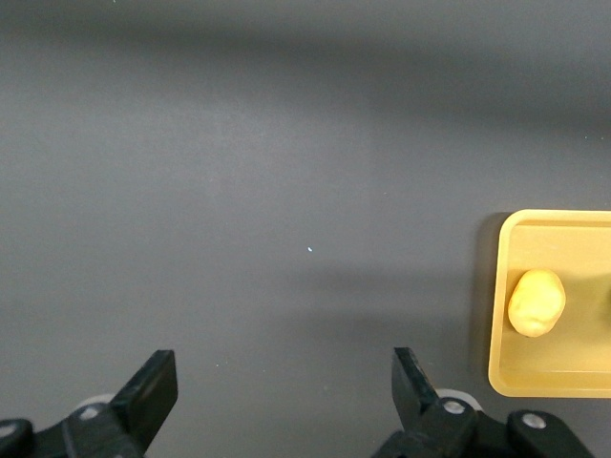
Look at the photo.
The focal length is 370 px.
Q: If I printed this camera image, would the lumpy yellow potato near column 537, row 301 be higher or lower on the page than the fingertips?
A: In the camera image, the lumpy yellow potato near column 537, row 301 appears higher than the fingertips.
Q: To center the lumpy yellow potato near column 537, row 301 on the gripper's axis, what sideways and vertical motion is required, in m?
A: Move 0.310 meters to the right and 0.054 meters down.
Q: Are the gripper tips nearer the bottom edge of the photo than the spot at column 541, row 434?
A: No.
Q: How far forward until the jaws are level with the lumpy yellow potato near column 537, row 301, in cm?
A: Around 31.3 centimeters to go.
